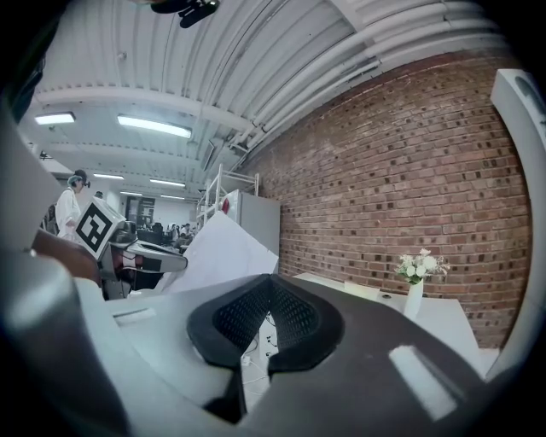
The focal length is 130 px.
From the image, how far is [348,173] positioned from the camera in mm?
946

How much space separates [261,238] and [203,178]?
4.02 meters

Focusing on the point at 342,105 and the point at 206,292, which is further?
the point at 342,105

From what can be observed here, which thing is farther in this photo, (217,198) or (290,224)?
(217,198)

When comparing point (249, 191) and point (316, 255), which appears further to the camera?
point (249, 191)

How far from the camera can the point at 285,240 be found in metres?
1.48

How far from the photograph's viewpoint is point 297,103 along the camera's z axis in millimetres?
1132

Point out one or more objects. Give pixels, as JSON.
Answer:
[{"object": "sheet", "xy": [224, 252]}]

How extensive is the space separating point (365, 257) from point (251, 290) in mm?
1026

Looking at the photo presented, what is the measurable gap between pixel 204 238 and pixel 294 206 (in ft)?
4.05

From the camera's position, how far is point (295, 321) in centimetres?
6.4

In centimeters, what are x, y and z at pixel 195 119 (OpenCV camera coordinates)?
(-133.0, -166.2, 172.4)

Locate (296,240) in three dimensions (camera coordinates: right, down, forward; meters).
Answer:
(0.252, 0.268, 1.343)

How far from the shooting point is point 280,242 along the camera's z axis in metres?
1.55

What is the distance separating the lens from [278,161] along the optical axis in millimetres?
1704

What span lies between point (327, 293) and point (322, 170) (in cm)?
126.2

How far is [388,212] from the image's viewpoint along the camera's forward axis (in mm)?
696

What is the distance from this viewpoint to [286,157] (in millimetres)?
1589
